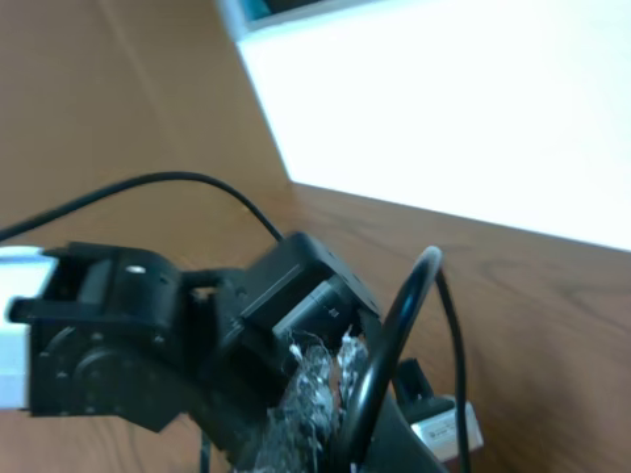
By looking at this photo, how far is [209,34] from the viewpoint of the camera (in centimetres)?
89.1

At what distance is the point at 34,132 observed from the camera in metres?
0.745

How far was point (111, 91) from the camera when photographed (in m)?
0.802

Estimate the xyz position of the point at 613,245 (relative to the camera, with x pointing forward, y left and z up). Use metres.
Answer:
(0.552, -0.395, -0.011)

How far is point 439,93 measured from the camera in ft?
2.067

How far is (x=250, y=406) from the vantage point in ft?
0.731

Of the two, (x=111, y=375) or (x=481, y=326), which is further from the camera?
(x=481, y=326)

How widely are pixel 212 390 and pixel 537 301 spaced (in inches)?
17.68

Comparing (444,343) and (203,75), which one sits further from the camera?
(203,75)

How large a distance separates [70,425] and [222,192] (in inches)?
21.29

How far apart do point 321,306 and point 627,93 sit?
456mm

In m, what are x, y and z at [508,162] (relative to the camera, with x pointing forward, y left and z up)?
(0.605, -0.277, 0.107)

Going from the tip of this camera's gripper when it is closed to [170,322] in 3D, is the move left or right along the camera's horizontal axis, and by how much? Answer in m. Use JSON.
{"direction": "left", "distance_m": 0.068}

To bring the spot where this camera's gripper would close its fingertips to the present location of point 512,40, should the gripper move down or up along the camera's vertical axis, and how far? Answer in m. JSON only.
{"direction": "up", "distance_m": 0.276}

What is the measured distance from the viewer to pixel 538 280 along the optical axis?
21.64 inches

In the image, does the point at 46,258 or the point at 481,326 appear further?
the point at 481,326

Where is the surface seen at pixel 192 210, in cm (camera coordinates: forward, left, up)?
(94.6, 27.0, 5.7)

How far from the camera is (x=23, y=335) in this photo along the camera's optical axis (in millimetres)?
163

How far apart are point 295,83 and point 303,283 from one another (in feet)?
2.416

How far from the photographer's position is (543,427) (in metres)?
0.400

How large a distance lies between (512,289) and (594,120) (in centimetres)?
22.7

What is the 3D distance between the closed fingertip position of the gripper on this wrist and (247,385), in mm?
140

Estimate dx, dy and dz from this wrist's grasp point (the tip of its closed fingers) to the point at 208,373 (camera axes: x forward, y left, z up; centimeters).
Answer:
(11.6, 5.4, -3.3)

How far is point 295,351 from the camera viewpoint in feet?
0.719

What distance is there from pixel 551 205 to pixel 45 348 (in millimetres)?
613

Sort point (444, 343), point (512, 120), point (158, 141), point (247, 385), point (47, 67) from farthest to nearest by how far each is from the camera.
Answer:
point (158, 141)
point (47, 67)
point (512, 120)
point (444, 343)
point (247, 385)

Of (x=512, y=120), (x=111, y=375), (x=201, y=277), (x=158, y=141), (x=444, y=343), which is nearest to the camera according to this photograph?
(x=111, y=375)
